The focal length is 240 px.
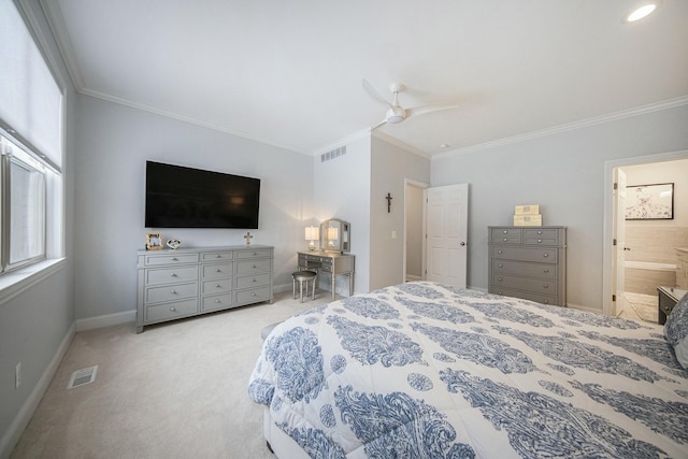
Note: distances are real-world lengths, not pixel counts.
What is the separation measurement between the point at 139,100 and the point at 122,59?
83cm

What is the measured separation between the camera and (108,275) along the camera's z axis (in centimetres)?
290

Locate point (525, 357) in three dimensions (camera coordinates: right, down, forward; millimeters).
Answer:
(782, 552, 1027)

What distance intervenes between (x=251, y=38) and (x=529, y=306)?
3.04m

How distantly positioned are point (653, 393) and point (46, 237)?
13.3 feet

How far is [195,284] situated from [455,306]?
303cm

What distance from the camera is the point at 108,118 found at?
288cm

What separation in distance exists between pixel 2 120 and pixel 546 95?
459cm

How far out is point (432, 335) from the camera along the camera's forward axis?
4.00 feet

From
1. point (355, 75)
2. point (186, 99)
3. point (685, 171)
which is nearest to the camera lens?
point (355, 75)

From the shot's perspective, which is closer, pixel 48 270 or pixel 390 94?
pixel 48 270

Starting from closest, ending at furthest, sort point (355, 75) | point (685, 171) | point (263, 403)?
point (263, 403) → point (355, 75) → point (685, 171)

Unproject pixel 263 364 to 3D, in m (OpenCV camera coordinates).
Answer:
(-0.45, 0.76, 1.33)

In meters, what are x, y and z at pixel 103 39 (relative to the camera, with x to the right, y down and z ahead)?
(-2.06, -1.64, 2.04)

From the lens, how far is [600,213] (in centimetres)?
334

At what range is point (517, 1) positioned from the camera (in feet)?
5.41

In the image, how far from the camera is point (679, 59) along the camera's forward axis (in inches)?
85.5

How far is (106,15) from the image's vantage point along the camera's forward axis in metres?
1.82

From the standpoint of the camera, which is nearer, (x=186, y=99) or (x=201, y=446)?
(x=201, y=446)

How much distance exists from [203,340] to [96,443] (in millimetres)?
1207

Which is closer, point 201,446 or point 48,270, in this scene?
point 201,446

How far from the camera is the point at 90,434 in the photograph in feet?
4.66

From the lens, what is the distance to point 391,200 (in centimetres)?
421
